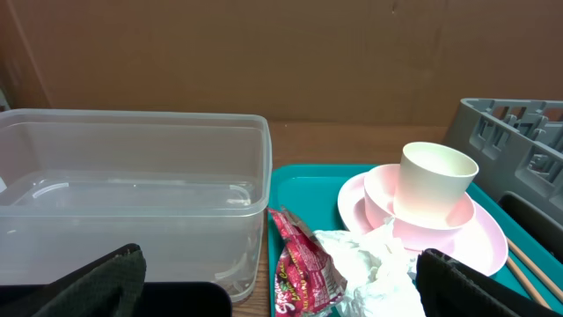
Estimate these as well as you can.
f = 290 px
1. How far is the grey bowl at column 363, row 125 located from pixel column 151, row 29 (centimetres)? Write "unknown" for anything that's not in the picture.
unknown
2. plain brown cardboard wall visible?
Yes.
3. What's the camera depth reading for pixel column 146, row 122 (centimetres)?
Around 37.8 cm.
